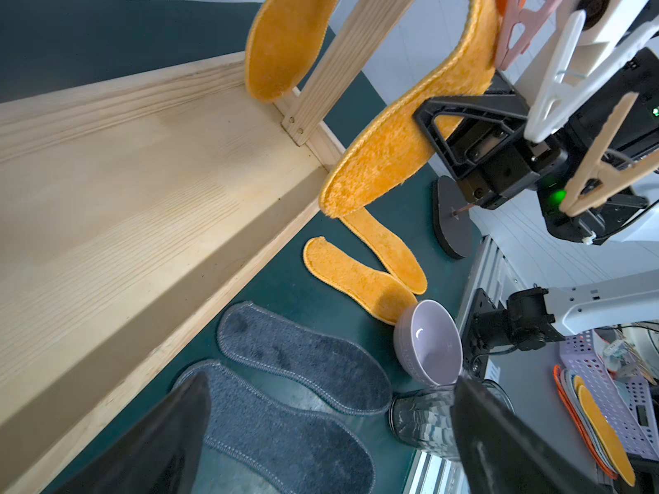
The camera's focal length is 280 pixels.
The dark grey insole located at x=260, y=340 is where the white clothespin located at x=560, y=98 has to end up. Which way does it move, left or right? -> Left
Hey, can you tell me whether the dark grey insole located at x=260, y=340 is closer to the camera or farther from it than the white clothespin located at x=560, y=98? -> Farther
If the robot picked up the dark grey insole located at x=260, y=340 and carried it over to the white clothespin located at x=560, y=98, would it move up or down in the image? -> Up
